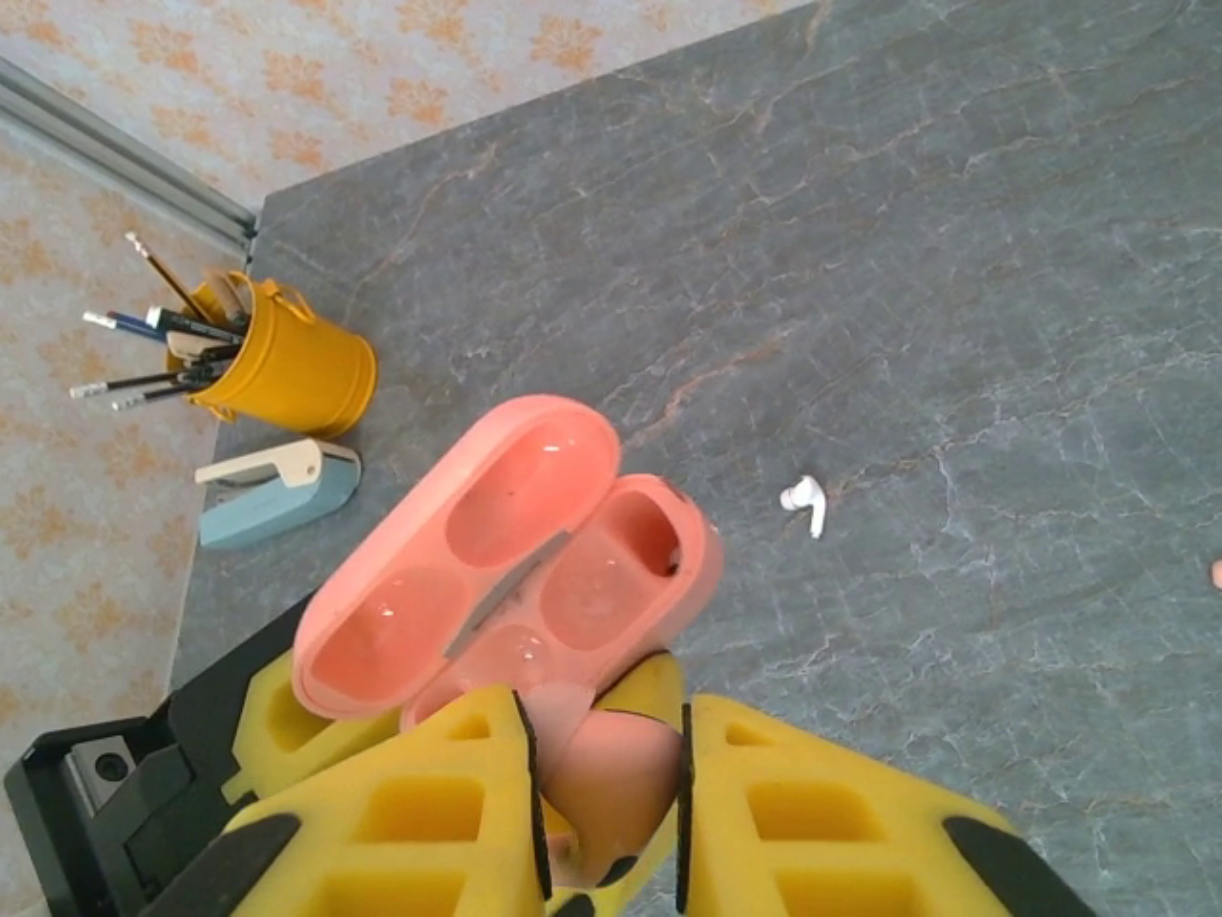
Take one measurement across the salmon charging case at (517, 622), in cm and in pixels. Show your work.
Physical size ≈ 4.0 cm
Endpoints: (396, 506), (592, 693)
Apparent size = √((592 − 396)² + (693 − 506)²) = 271 px
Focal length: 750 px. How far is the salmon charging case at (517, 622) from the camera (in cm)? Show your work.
Distance from the camera = focal length × physical size / apparent size = 750 × 4.0 / 271 = 11.1 cm
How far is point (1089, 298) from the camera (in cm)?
37.2
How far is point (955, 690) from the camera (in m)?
0.353
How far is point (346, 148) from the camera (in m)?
0.672
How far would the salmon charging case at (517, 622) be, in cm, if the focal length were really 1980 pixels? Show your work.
Distance from the camera = focal length × physical size / apparent size = 1980 × 4.0 / 271 = 29.2 cm
